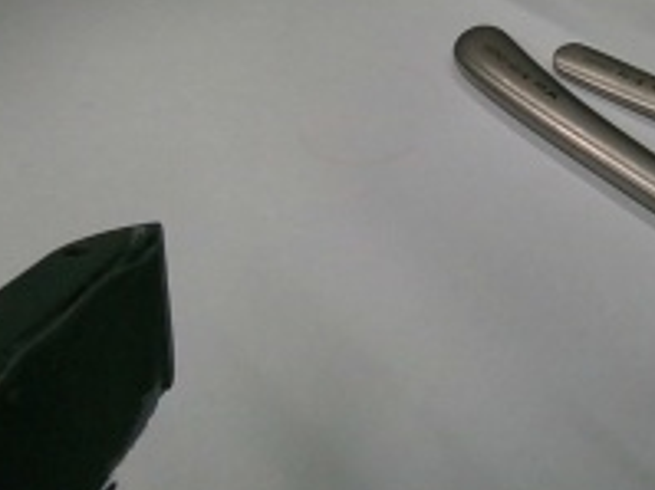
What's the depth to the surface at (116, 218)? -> About 18.4 cm.
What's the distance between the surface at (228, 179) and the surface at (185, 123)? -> About 2.7 cm.
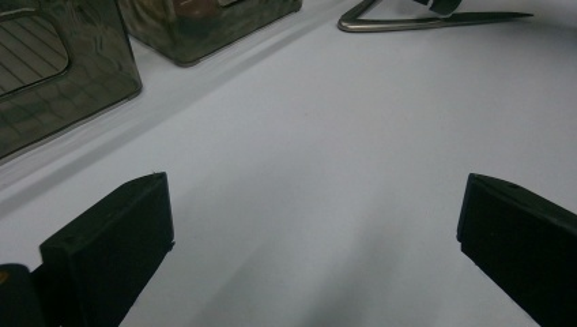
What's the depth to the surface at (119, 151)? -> About 16.3 cm.
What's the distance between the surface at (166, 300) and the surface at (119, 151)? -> About 8.8 cm.
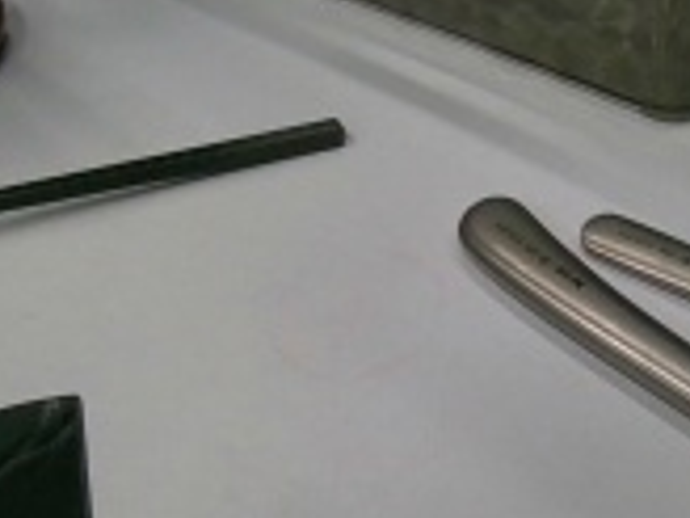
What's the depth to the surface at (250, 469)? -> About 17.6 cm.
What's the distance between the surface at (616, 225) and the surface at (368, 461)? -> About 7.6 cm.
